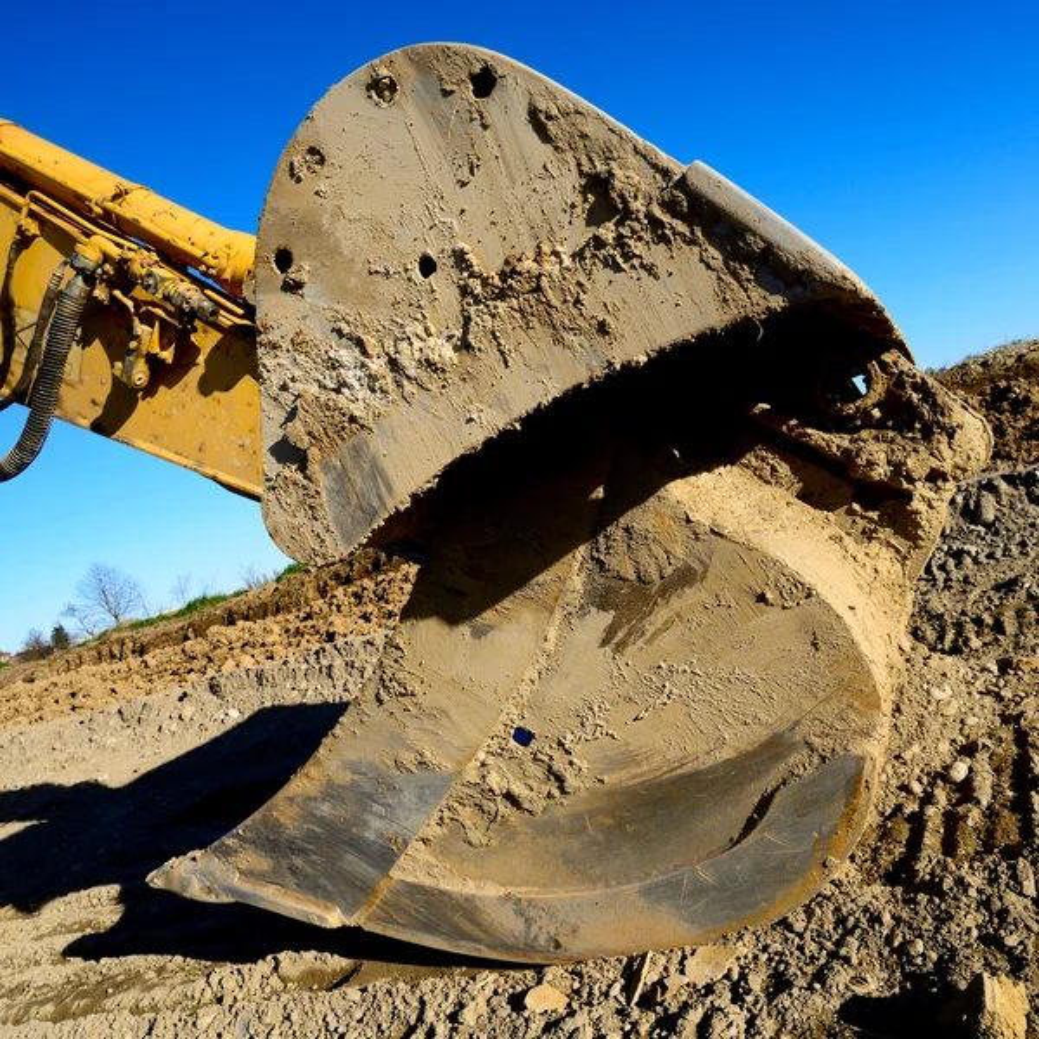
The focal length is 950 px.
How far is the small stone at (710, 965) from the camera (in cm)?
236.1
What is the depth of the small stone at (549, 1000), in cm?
241.0
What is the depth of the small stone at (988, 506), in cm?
506.2
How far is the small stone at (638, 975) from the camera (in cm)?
239.4
